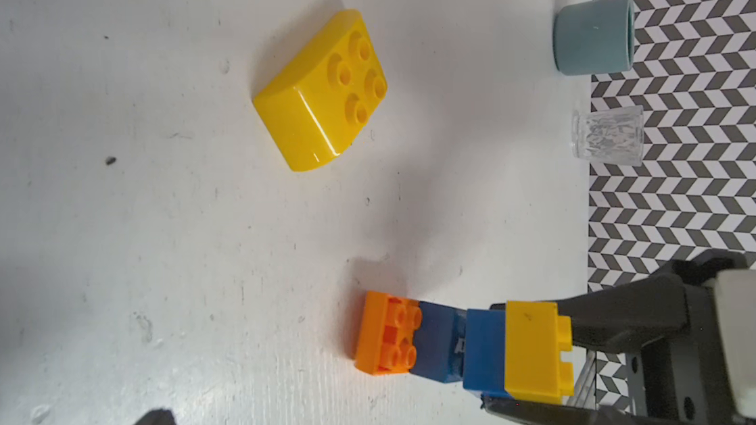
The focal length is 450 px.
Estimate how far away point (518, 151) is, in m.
0.42
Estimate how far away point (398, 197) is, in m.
0.25
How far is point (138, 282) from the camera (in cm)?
13.0
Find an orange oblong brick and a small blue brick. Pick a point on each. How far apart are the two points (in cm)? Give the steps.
Orange oblong brick: pixel (394, 318), depth ≈ 20.6 cm
Small blue brick: pixel (439, 338), depth ≈ 21.1 cm
Gap in the image plane ≈ 2.3 cm
Depth gap = 21.1 − 20.6 = 0.5 cm
Total distance = √(gap in the image plane² + depth gap²) = √(2.3² + 0.5²) = 2.4 cm
